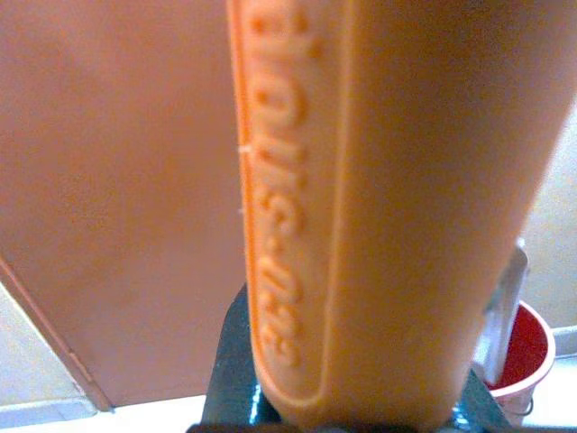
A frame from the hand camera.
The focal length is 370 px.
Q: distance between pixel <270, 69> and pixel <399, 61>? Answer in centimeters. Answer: 1.7
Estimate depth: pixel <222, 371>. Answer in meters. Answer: 0.072
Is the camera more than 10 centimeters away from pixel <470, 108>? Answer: no
